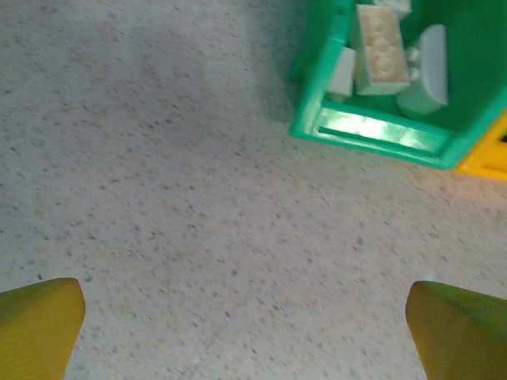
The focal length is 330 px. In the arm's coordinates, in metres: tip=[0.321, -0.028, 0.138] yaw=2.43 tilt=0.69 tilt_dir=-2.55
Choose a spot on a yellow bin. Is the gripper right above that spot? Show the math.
Yellow bin: at (485, 160)
Where the gripper would land: (203, 266)
Error right in the image ≈ 0.183 m
Error up in the image ≈ 0.071 m
Image right, in the arm's axes = (cos(yaw), sin(yaw)) = (cos(2.43), sin(2.43)) = (-0.757, 0.653)
Image up, in the arm's axes = (-sin(yaw), cos(yaw)) = (-0.653, -0.757)
Move = error right × image right + error up × image up = 0.183 × (-0.757, 0.653) + 0.071 × (-0.653, -0.757) = (-0.185, 0.066) m
New position = tip + move = (0.321, -0.028) + (-0.185, 0.066) = (0.136, 0.038) m
Length of the move = √((-0.185)² + 0.066²) = 0.196 m
Lined up (within 0.02 m)? 0.196 ≥ 0.02, so no
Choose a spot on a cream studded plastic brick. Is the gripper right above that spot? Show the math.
Cream studded plastic brick: at (376, 37)
Where the gripper would land: (203, 266)
Error right in the image ≈ 0.119 m
Error up in the image ≈ 0.166 m
Image right, in the arm's axes = (cos(yaw), sin(yaw)) = (cos(2.43), sin(2.43)) = (-0.757, 0.653)
Image up, in the arm's axes = (-sin(yaw), cos(yaw)) = (-0.653, -0.757)
Move = error right × image right + error up × image up = 0.119 × (-0.757, 0.653) + 0.166 × (-0.653, -0.757) = (-0.198, -0.048) m
New position = tip + move = (0.321, -0.028) + (-0.198, -0.048) = (0.123, -0.076) m
Length of the move = √((-0.198)² + (-0.048)²) = 0.204 m
Lined up (within 0.02 m)? 0.204 ≥ 0.02, so no
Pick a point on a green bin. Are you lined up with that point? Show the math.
Green bin: at (470, 6)
Where the gripper would land: (203, 266)
Error right in the image ≈ 0.173 m
Error up in the image ≈ 0.177 m
Image right, in the arm's axes = (cos(yaw), sin(yaw)) = (cos(2.43), sin(2.43)) = (-0.757, 0.653)
Image up, in the arm's axes = (-sin(yaw), cos(yaw)) = (-0.653, -0.757)
Move = error right × image right + error up × image up = 0.173 × (-0.757, 0.653) + 0.177 × (-0.653, -0.757) = (-0.247, -0.021) m
New position = tip + move = (0.321, -0.028) + (-0.247, -0.021) = (0.074, -0.049) m
Length of the move = √((-0.247)² + (-0.021)²) = 0.248 m
Lined up (within 0.02 m)? 0.248 ≥ 0.02, so no
